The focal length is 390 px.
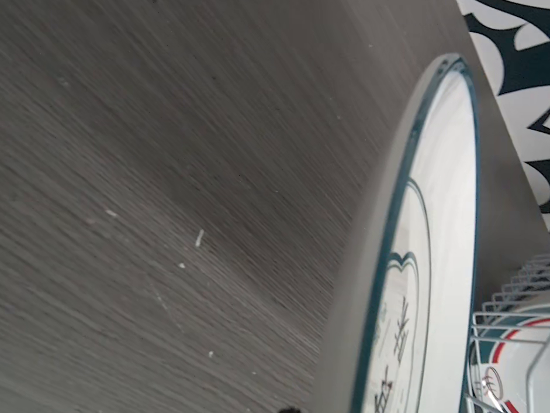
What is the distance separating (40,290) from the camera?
191 mm

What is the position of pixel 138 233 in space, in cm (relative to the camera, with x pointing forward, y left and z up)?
(21.7, 7.2, -1.4)

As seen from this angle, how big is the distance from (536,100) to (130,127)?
0.507 meters

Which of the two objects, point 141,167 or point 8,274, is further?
point 141,167

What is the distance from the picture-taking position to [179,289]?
0.231 metres

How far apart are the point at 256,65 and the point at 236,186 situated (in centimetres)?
7.8

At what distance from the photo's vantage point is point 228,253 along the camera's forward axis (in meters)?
0.250

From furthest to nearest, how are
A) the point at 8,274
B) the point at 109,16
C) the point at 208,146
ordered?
the point at 208,146 → the point at 109,16 → the point at 8,274

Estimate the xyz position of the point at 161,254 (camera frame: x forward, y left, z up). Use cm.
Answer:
(22.5, 6.3, -2.5)

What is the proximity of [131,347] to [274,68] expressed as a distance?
0.187 metres

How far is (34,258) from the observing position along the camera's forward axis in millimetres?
190

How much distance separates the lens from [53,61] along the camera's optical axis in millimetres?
195

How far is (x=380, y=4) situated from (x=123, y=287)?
30.2 cm

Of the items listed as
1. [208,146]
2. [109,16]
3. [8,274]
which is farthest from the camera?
[208,146]

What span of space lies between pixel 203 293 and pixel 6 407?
0.101 meters

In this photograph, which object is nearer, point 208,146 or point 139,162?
point 139,162

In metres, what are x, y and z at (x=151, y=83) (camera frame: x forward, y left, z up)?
(0.222, 0.067, 0.063)

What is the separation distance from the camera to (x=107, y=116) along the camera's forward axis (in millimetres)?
209

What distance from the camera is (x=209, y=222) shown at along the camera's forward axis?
0.242m

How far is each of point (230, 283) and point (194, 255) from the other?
31mm

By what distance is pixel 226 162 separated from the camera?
0.819 ft

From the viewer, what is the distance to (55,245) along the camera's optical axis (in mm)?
194

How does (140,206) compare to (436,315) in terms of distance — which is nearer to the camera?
(436,315)
